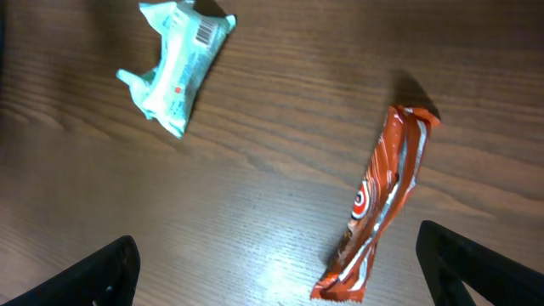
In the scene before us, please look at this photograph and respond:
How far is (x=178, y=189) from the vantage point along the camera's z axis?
0.291 meters

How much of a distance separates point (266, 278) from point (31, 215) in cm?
32.2

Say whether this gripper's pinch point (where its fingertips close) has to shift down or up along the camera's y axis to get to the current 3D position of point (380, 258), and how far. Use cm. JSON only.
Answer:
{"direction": "down", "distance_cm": 5.8}

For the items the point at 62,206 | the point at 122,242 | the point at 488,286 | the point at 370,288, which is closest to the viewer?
the point at 488,286

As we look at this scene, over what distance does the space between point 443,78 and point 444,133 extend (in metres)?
0.044

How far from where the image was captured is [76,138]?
32.8cm

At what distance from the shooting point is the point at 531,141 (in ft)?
0.670

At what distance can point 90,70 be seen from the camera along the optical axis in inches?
12.50

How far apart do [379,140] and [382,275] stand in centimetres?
11.7

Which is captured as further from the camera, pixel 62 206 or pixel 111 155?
pixel 62 206

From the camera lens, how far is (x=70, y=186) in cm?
33.4

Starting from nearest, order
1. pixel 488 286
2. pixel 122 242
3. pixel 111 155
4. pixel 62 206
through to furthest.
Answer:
1. pixel 488 286
2. pixel 122 242
3. pixel 111 155
4. pixel 62 206

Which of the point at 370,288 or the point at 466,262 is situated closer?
the point at 466,262

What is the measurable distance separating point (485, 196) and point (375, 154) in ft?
0.304

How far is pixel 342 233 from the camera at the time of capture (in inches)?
9.69

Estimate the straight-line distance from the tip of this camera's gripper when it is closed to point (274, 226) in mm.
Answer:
173

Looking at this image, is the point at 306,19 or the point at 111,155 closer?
the point at 306,19

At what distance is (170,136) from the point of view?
29.1 centimetres

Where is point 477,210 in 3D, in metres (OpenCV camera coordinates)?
(0.164, 0.046, 0.216)

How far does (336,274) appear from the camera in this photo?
217 millimetres

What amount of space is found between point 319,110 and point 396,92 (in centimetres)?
6.5

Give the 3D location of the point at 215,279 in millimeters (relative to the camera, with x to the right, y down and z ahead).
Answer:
(-56, 132, 284)

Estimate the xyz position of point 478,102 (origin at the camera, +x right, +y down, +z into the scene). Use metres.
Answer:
(0.163, -0.038, 0.212)

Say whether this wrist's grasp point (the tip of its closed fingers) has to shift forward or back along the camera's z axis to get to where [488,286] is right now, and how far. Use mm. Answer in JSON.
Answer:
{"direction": "back", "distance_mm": 30}

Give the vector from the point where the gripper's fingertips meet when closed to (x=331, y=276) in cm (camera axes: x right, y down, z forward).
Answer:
(4.9, 6.5, 12.4)

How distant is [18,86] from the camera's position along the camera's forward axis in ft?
1.151

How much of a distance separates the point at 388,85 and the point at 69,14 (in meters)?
0.365
